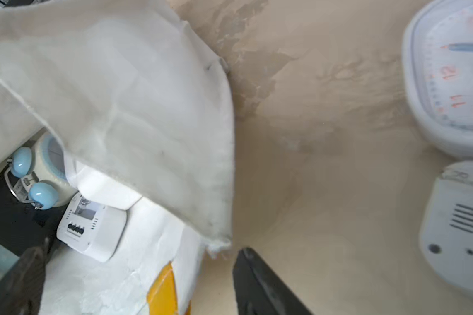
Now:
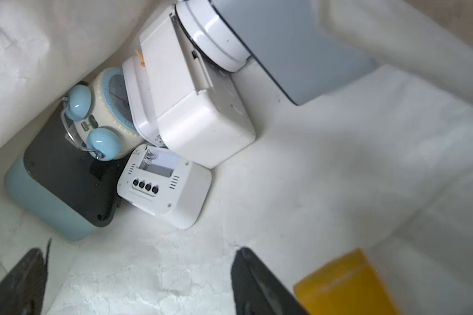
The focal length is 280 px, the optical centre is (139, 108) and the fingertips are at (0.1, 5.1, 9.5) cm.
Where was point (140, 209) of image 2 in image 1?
[73, 248]
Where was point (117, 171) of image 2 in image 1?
[57, 217]
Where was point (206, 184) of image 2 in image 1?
[121, 223]
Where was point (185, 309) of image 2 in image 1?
out of view
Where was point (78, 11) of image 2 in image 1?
[11, 98]
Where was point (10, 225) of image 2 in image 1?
out of view
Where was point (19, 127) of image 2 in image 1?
out of view
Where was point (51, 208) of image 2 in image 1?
out of view
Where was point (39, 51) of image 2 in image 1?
out of view
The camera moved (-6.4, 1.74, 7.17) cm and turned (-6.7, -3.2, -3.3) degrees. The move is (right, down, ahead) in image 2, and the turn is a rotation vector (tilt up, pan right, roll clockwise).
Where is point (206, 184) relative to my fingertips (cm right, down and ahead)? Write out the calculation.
In image 1: (121, 223)
Lens distortion: small
Corrected for the turn = (121, 223) rotated by (6.7, 3.2, 3.3) degrees = (132, 185)
Shift in x = 132 − 206 = -74 px
Pixels from centre = 132 − 139 = -7 px
Depth = (focal length × move right − pixels from centre × move ahead) ÷ shift = (280 × (-6.4) − (-7) × 7.17) ÷ (-74) = (-1792 − (-50.19)) ÷ (-74) = -1741.81 ÷ (-74) = 23.5 cm
Right of the camera ≈ 5.6 cm
Down from the camera ≈ 6.0 cm
From the fingertips = (right, down, depth) − fingertips = (5.6, 6.0, 23.5) − (0.1, 5.1, 9.5) = (5.5, 0.9, 14.0) cm
Between the fingers? no
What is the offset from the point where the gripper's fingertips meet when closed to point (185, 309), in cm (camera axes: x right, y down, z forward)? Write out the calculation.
In image 1: out of view, so can't triangulate
Depth by eye ≈ 18.8 cm
Right of the camera ≈ 3.1 cm
Down from the camera ≈ 12.6 cm
From the fingertips = (right, down, depth) − fingertips = (3.1, 12.6, 18.8) − (0.1, 5.1, 9.5) = (3.0, 7.5, 9.3) cm
Between the fingers? no
